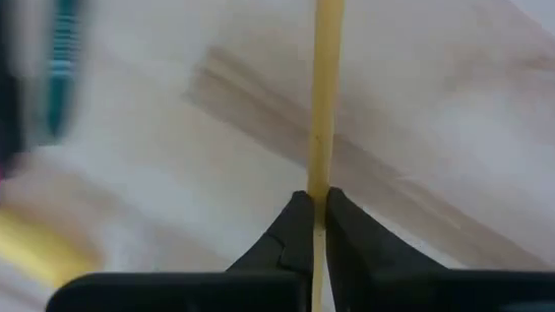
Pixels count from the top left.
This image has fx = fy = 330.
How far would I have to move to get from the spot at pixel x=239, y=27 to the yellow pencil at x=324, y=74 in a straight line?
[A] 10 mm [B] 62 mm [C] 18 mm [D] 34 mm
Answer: D
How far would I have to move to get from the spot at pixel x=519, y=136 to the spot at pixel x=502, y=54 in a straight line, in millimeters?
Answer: 33 mm
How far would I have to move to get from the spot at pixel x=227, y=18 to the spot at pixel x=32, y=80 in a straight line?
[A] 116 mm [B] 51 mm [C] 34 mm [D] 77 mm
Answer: D
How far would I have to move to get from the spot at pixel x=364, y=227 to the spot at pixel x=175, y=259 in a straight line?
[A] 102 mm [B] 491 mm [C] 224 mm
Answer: A
